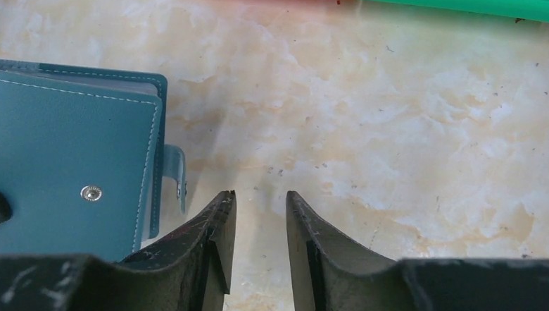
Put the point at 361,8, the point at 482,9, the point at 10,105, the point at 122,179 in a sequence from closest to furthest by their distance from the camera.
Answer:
1. the point at 10,105
2. the point at 122,179
3. the point at 482,9
4. the point at 361,8

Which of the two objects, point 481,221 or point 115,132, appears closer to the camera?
point 115,132

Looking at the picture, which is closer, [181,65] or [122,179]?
[122,179]

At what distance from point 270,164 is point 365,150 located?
61 mm

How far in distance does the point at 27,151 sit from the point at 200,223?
0.283 ft

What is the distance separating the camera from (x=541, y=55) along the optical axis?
0.182 metres

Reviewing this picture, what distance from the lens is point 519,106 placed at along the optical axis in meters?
0.181

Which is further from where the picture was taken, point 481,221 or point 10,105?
point 481,221

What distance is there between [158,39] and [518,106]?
242 millimetres

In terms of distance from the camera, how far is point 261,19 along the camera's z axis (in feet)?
0.701

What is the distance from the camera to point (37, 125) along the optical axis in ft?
0.397

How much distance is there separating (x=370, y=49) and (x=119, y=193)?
17.1 cm

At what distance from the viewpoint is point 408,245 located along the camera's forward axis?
181mm

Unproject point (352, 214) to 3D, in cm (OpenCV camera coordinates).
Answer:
(4.8, 3.6, 18.8)

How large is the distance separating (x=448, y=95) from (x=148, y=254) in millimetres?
189

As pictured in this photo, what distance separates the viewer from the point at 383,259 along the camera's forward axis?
79 mm

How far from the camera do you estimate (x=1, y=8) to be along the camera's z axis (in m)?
0.253

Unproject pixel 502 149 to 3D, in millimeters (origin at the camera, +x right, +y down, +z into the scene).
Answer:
(133, -3, 179)

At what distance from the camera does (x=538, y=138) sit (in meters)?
0.177

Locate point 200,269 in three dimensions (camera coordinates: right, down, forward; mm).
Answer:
(-16, 25, 67)

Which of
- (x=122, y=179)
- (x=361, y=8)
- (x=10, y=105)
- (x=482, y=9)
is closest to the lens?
(x=10, y=105)

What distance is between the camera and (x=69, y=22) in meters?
0.240

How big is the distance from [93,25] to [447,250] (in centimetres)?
29.7
